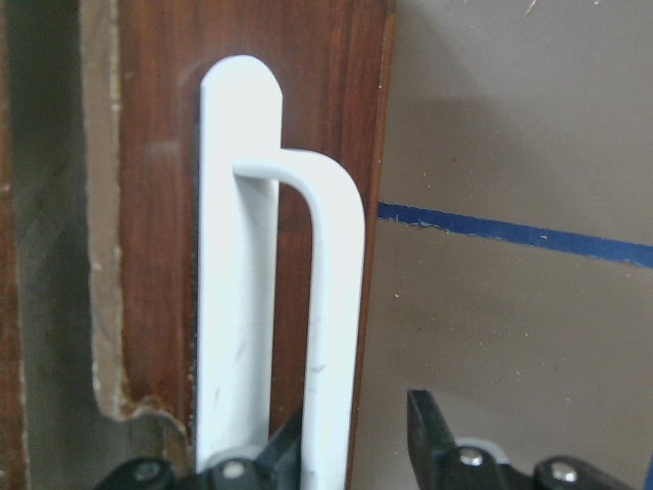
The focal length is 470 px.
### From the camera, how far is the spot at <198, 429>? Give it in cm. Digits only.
11.4

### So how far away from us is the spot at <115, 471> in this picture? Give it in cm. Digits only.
10.7

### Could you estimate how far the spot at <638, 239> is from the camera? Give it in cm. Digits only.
21.0

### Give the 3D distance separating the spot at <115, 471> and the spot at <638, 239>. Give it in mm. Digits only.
219

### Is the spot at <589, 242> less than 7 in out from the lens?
no

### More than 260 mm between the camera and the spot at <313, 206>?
no

